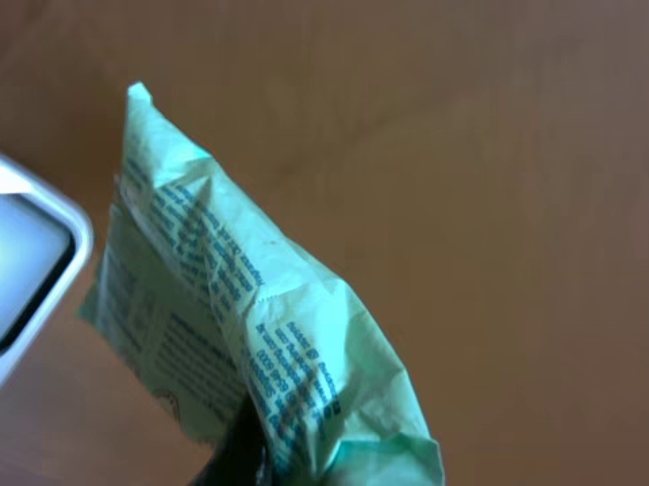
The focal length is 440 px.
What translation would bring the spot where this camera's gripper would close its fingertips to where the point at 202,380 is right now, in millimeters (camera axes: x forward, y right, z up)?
(4, -22, 3)

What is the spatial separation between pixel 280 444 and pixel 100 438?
0.304m

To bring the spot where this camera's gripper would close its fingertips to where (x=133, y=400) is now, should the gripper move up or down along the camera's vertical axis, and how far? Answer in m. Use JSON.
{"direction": "down", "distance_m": 0.088}

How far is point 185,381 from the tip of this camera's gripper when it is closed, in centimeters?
2.8

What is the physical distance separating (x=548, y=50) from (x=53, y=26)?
263 millimetres

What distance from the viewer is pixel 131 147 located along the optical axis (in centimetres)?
9.9

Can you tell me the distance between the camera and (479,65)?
0.723 ft

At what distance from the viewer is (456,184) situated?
0.274 m

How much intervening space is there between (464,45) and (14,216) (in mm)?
246

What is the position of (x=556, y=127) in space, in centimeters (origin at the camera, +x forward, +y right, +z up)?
(23.8, 12.2, 6.1)

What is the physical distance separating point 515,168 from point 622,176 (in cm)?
5.6

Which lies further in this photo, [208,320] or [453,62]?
[453,62]

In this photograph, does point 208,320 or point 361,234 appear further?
point 361,234

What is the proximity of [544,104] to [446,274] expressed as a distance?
0.143m

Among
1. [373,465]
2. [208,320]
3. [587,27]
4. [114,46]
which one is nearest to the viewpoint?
[373,465]

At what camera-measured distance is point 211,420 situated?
0.101m

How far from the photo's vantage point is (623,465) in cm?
48.5

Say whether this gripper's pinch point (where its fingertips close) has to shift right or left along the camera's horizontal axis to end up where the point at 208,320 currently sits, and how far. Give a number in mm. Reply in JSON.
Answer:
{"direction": "left", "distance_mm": 19}

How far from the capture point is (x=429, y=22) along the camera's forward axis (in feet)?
0.686

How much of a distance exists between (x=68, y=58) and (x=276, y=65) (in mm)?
129

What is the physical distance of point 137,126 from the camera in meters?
0.101

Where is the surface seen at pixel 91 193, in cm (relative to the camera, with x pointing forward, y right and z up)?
(33.1, -18.2, 3.9)

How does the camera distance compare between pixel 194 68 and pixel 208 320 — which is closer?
pixel 208 320

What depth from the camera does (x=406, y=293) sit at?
1.179ft

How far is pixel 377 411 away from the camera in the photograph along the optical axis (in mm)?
72

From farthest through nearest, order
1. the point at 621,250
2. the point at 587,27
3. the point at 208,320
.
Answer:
the point at 621,250
the point at 587,27
the point at 208,320

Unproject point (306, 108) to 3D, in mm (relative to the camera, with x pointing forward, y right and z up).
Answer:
(252, -11, 78)
